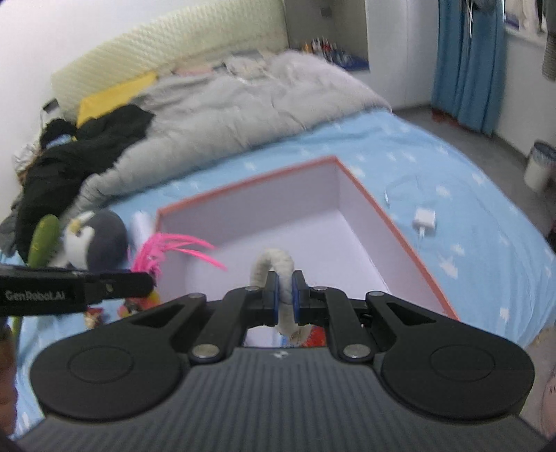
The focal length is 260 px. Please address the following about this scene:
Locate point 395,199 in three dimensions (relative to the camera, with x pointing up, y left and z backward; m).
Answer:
(0.032, -0.224, -0.478)

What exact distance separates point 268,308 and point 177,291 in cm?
32.0

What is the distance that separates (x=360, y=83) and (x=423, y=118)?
4.276 ft

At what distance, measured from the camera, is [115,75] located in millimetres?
1353

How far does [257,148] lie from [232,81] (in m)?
0.442

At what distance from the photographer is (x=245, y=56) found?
1.283 m

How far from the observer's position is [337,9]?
1.439 m

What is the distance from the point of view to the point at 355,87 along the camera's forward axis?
0.846 meters

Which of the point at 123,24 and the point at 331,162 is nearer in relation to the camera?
the point at 331,162

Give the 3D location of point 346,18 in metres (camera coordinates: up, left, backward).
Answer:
(1.403, -0.460, -1.414)

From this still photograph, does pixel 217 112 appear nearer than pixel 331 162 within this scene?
No

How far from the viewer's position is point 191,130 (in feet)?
2.006

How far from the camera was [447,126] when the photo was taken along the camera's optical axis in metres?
1.721

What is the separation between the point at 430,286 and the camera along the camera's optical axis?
0.226 metres

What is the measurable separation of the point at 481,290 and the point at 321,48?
6.142ft

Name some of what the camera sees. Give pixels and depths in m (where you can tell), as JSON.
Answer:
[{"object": "grey penguin plush", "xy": [97, 240], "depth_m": 0.404}, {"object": "fluffy white ring", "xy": [278, 264]}, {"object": "grey duvet", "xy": [243, 104]}, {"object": "pink feathers", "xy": [167, 247]}, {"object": "white charger", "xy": [425, 219], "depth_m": 0.407}]

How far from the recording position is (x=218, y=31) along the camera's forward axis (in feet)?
4.630

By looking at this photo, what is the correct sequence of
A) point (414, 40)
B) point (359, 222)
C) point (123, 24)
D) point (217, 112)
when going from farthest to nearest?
point (414, 40), point (123, 24), point (217, 112), point (359, 222)
